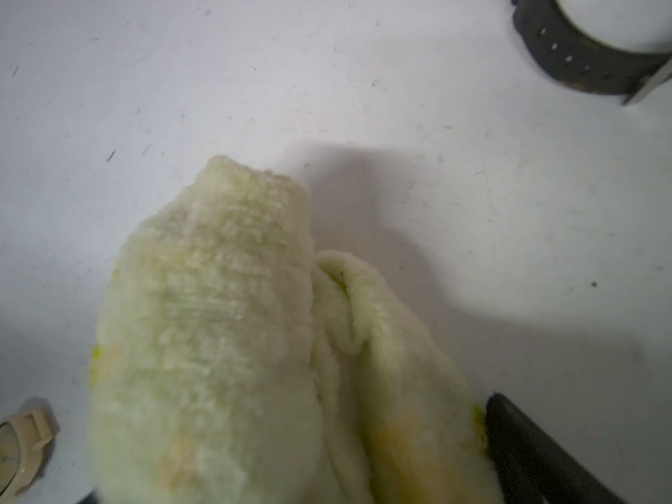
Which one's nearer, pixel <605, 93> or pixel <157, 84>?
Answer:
pixel <605, 93>
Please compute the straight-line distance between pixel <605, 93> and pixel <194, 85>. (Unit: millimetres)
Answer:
203
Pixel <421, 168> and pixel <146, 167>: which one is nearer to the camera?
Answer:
pixel <421, 168>
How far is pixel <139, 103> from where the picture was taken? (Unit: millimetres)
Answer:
187
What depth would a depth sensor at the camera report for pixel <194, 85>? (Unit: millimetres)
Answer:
173
